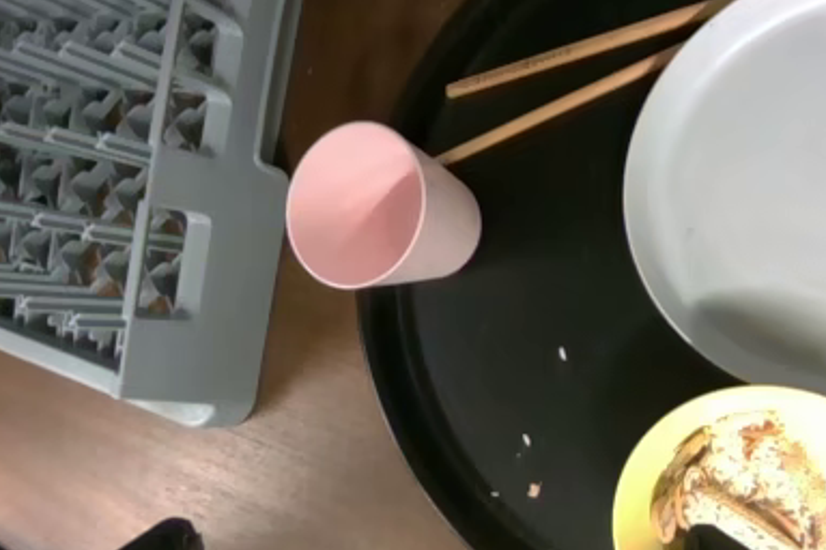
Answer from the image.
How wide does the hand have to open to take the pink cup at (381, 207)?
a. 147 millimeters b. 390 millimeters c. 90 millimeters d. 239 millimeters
c
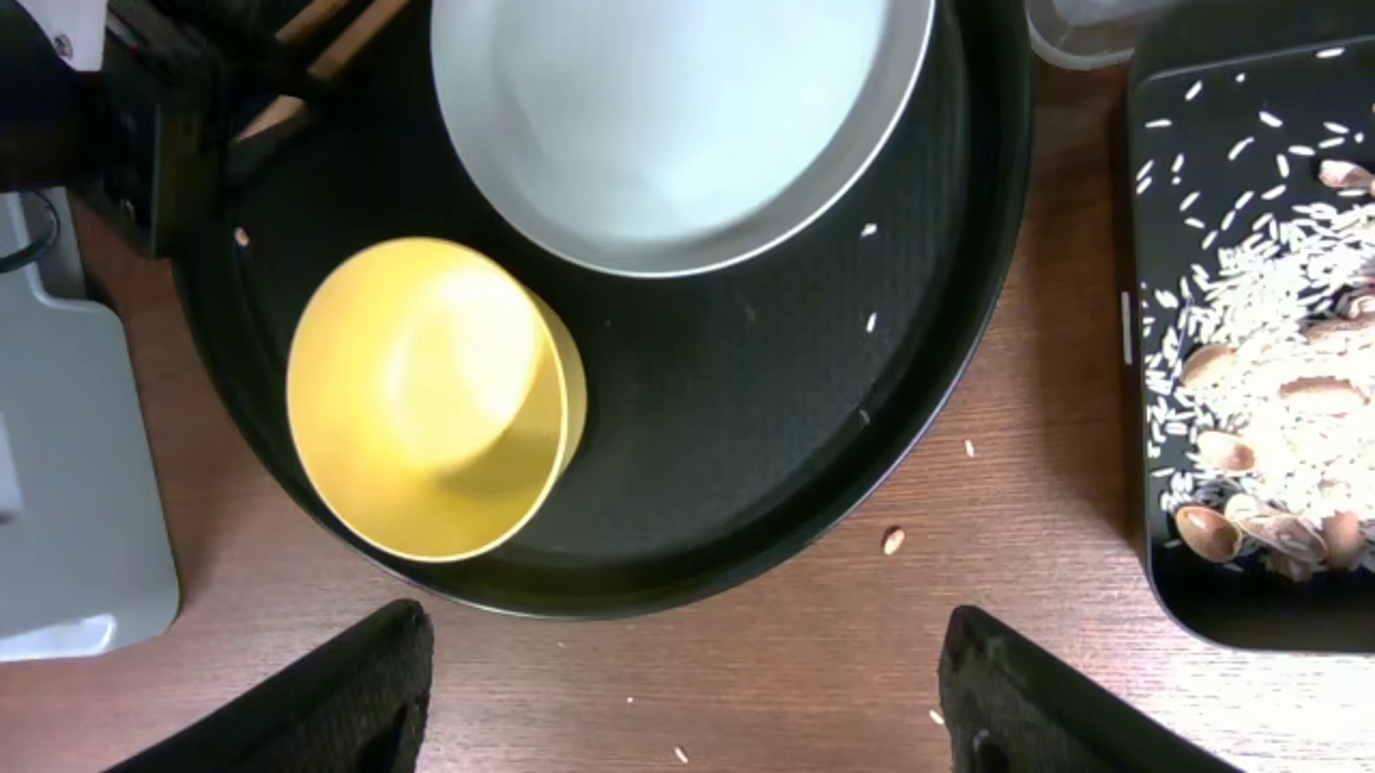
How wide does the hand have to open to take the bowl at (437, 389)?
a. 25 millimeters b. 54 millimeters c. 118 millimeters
c
